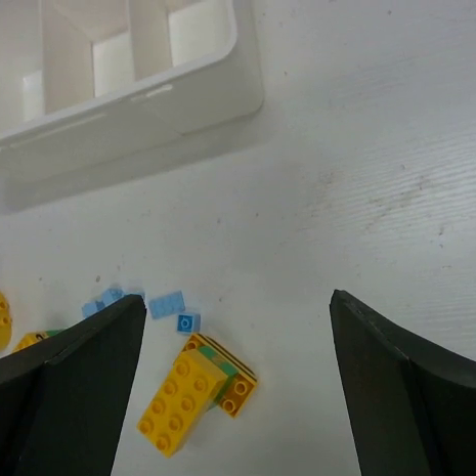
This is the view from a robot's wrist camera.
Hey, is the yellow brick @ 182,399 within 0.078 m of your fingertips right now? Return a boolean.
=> False
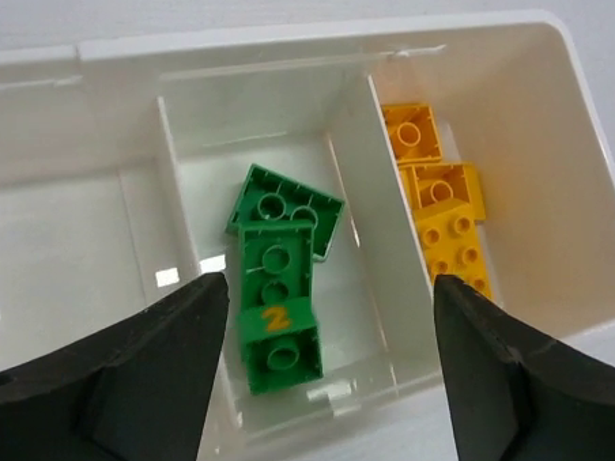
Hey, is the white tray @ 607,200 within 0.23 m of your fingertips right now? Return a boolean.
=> True
